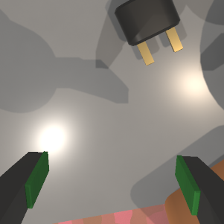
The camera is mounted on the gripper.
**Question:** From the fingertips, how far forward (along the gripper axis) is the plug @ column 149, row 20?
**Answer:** 2.0 inches

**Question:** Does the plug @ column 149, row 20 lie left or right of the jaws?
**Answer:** right

